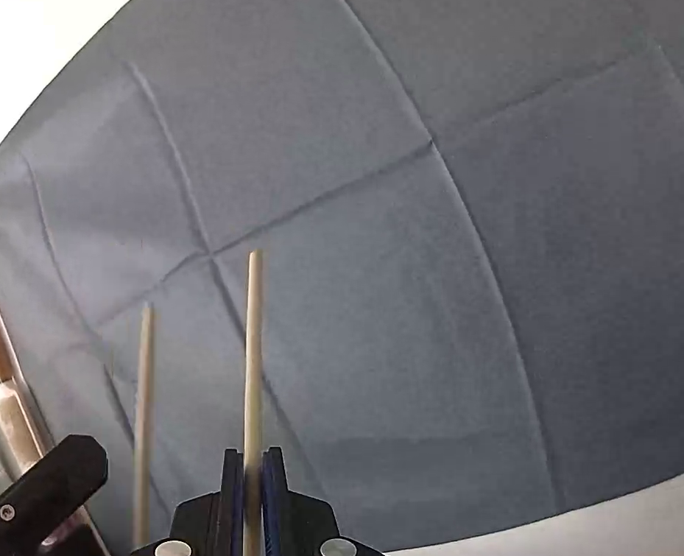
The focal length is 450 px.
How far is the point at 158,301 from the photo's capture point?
1.332 ft

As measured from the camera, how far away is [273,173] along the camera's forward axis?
357mm

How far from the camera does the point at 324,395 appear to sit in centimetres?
36.1

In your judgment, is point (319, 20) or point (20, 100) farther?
point (20, 100)

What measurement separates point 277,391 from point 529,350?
0.684 feet

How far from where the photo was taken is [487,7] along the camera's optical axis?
0.950 ft

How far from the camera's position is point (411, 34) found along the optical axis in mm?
311

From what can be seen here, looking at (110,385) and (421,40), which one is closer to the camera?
(421,40)

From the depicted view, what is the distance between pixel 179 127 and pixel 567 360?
14.69 inches

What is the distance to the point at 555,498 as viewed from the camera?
0.307m

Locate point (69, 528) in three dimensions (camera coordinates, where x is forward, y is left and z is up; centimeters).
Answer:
(47.7, 37.1, -34.6)

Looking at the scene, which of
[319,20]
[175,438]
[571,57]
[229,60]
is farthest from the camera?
[175,438]

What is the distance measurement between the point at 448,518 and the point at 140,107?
0.471m

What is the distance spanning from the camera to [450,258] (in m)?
0.319

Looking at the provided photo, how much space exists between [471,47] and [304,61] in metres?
0.132

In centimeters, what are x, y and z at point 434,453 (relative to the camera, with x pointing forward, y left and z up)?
(33.6, -7.8, -13.4)

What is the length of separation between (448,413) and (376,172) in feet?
0.610

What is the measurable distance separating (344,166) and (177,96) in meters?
0.176

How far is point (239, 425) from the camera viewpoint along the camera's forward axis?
0.390 m

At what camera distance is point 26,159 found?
17.93 inches

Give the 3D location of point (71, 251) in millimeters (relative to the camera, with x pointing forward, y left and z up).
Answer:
(441, 296, 39)

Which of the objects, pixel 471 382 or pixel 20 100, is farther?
pixel 20 100

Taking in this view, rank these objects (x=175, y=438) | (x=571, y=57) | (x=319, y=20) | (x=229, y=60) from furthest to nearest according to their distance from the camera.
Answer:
(x=175, y=438)
(x=229, y=60)
(x=319, y=20)
(x=571, y=57)
